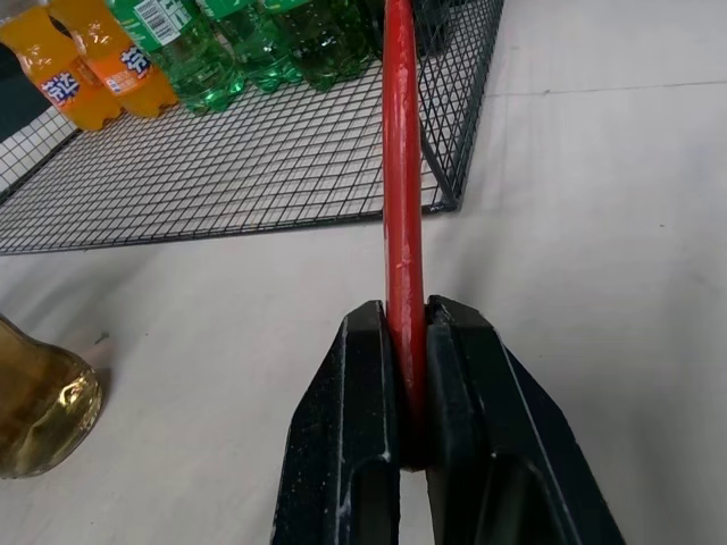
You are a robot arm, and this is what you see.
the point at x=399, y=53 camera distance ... 0.086 meters
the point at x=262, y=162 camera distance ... 0.306 meters
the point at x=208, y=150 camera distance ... 0.355 meters
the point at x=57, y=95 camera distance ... 0.457 meters
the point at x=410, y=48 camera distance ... 0.086 meters
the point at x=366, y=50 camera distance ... 0.333 meters
